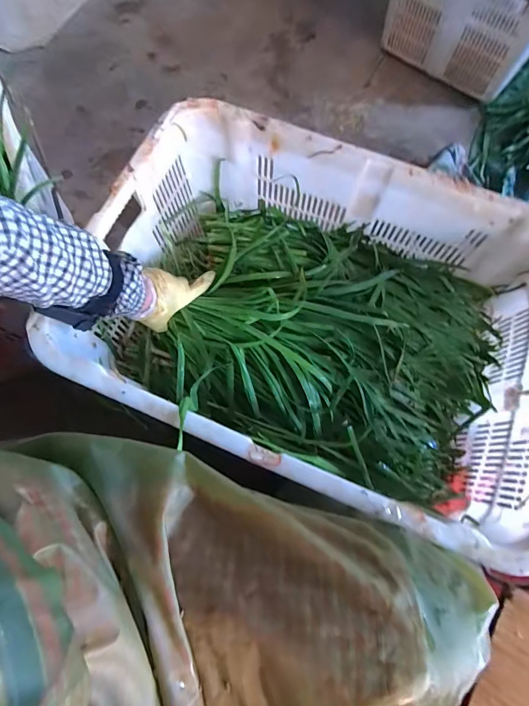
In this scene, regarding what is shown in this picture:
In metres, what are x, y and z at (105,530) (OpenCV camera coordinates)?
(-0.136, 0.151, 0.303)

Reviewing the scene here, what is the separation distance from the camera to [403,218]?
0.59 meters

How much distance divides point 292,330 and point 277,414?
139 mm

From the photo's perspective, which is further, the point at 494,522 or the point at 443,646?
the point at 494,522

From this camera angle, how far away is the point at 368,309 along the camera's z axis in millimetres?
599

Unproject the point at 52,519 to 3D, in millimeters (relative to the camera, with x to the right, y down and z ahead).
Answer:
(-169, 132, 282)

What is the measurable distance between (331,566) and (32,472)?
0.27 m

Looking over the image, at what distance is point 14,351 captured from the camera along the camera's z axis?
64.5cm

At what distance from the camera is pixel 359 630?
25.4 cm

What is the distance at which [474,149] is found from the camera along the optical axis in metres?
1.00

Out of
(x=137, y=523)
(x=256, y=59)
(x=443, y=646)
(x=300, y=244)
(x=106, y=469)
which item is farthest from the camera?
(x=256, y=59)

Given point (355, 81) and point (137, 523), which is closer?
point (137, 523)

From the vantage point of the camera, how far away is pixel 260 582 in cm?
27.8

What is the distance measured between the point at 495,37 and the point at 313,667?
4.402 feet

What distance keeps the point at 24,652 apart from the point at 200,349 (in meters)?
0.43

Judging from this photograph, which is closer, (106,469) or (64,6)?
(106,469)

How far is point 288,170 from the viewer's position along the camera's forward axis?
59.6 centimetres

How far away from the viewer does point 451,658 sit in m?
0.25

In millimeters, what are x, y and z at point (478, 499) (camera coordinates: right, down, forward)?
(309, 211, 510)

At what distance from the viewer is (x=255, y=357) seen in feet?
1.80

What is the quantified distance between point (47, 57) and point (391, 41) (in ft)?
3.44

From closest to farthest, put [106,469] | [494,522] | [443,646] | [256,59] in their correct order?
[443,646]
[106,469]
[494,522]
[256,59]

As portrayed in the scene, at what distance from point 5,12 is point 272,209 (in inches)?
49.50
